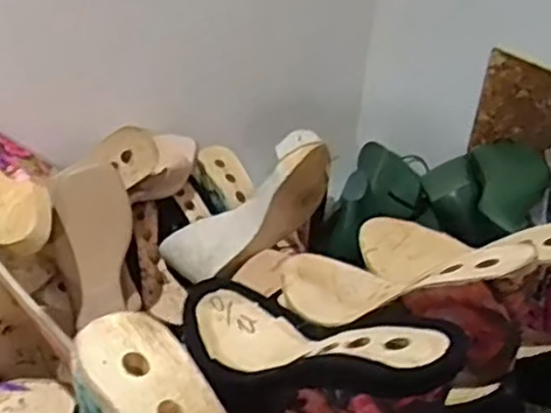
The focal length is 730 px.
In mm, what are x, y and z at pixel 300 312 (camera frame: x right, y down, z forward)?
(20, 83, 569)

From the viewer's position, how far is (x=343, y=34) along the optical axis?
47.65 inches

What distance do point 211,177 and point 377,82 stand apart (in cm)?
35.3

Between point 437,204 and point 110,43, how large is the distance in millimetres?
482

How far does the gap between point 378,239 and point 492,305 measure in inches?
8.70

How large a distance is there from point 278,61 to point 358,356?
94.7cm

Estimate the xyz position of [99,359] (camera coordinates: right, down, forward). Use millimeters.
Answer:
(-100, 87, 417)

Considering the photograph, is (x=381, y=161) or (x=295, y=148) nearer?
(x=295, y=148)

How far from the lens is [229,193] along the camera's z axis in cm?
102.3

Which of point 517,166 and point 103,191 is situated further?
point 517,166

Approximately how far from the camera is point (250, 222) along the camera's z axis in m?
0.83

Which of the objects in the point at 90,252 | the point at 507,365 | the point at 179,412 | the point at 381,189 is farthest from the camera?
the point at 381,189

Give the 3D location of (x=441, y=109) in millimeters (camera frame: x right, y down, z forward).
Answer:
(261, -153, 1133)

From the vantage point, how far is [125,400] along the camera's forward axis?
1.323 ft

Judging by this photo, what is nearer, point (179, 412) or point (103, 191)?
point (179, 412)

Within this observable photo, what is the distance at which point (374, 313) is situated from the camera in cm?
51.3

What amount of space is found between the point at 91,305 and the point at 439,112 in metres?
0.63

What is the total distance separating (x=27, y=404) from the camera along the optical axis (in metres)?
0.66

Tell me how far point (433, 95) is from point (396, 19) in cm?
13.2

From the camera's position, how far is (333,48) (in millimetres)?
1231

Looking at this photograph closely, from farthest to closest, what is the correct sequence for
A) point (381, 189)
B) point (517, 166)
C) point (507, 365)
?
point (381, 189)
point (517, 166)
point (507, 365)

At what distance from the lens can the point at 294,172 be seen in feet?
2.66

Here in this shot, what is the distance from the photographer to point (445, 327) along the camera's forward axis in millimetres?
415
